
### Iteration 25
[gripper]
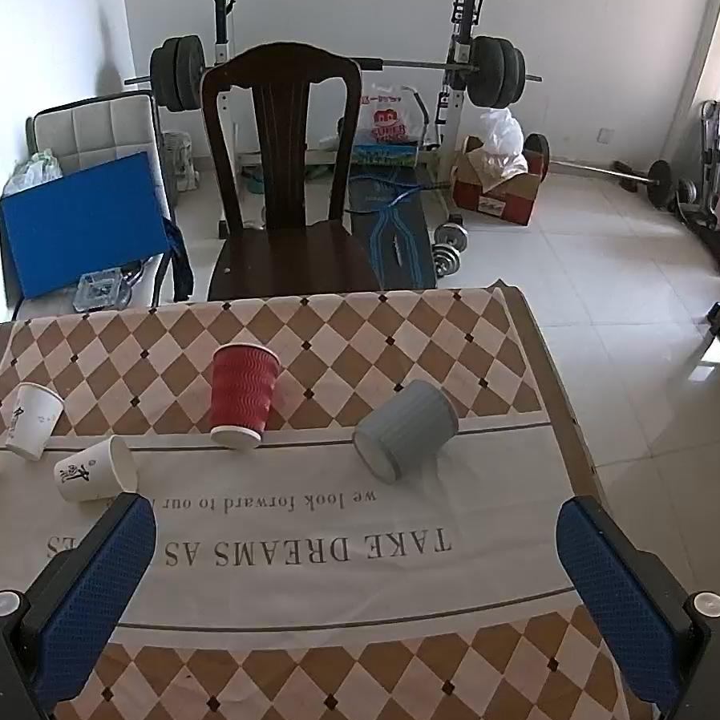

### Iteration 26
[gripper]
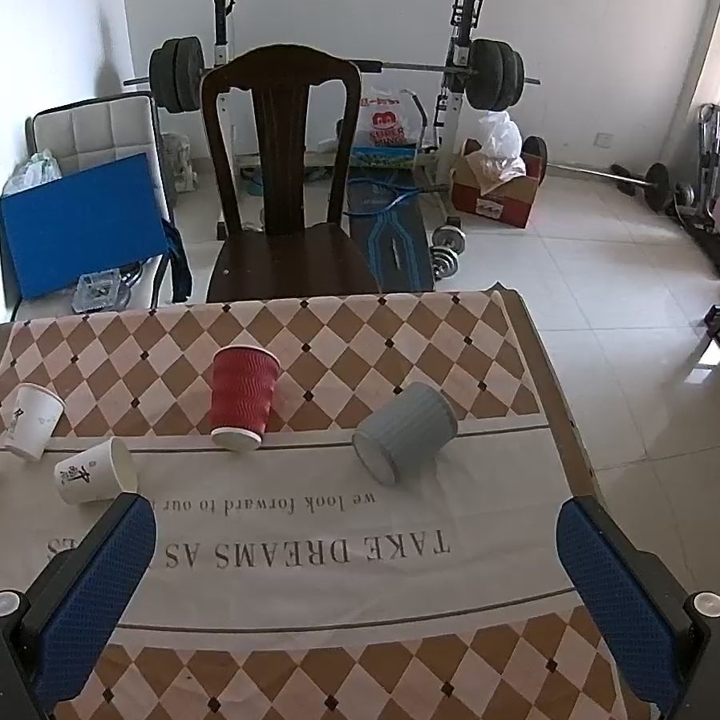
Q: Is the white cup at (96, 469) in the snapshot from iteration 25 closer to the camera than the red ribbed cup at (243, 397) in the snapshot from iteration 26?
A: Yes.

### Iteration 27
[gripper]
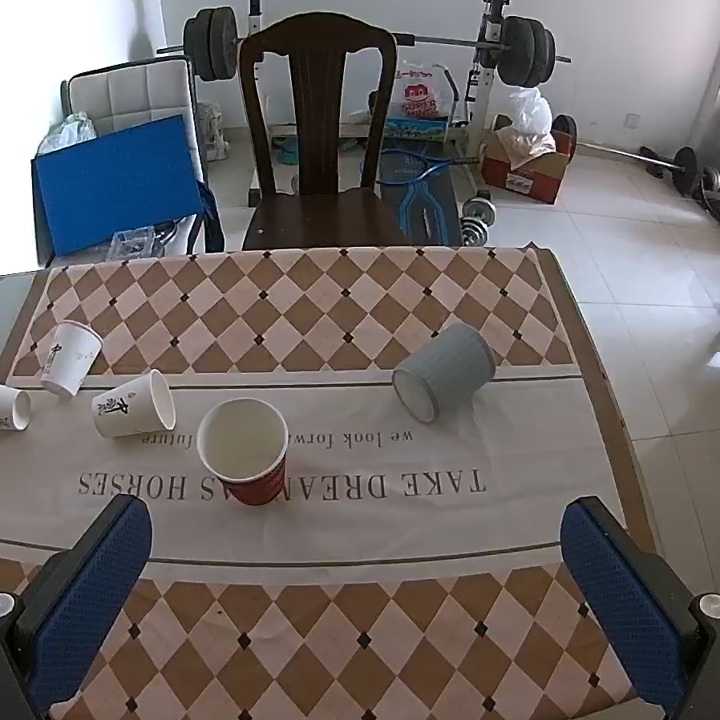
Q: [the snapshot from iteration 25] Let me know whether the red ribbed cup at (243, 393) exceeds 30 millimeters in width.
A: Yes.
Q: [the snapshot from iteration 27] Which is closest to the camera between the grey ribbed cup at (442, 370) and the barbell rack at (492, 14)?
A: The grey ribbed cup.
